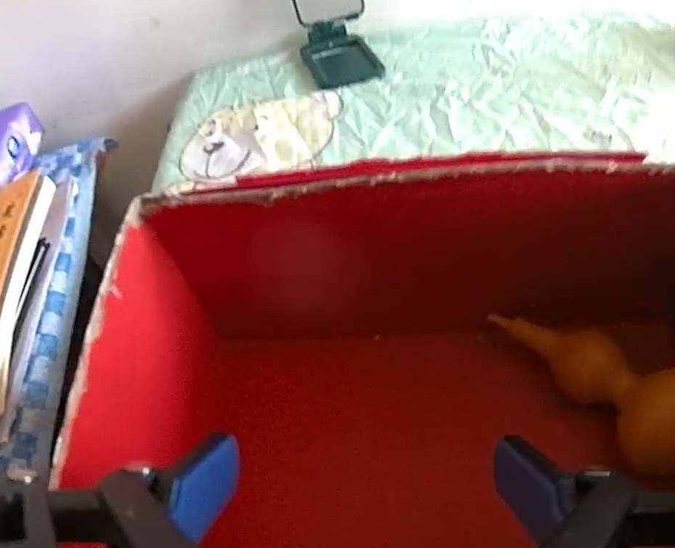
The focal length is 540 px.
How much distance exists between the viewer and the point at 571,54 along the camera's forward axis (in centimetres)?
49.3

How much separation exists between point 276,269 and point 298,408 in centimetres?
8.2

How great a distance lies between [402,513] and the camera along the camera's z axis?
0.815 ft

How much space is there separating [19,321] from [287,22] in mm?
413

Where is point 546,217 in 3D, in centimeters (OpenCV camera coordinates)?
(9.7, -2.7, 23.6)

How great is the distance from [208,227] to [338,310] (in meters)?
0.09

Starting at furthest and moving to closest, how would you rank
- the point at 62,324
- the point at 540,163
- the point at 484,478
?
the point at 62,324
the point at 484,478
the point at 540,163

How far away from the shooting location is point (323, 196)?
0.23m

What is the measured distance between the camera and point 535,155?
0.714 ft

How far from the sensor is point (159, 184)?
46.2 cm

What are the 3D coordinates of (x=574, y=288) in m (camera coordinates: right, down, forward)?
(0.128, 0.007, 0.271)

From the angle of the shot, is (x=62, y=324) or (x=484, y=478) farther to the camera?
(x=62, y=324)

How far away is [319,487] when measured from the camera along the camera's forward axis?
0.26m

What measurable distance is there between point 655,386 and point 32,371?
0.42 metres

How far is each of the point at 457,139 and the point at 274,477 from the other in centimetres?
30.3

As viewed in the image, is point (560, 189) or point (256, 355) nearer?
point (560, 189)

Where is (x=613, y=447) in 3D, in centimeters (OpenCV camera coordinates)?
(14.5, 9.0, 24.6)

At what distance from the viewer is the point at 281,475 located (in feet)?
0.89

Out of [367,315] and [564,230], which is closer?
[564,230]

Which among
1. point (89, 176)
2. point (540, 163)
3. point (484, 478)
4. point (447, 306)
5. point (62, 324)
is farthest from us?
point (89, 176)

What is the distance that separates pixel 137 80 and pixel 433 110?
1.182ft

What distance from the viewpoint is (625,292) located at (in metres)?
0.27

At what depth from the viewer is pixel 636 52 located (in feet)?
1.59
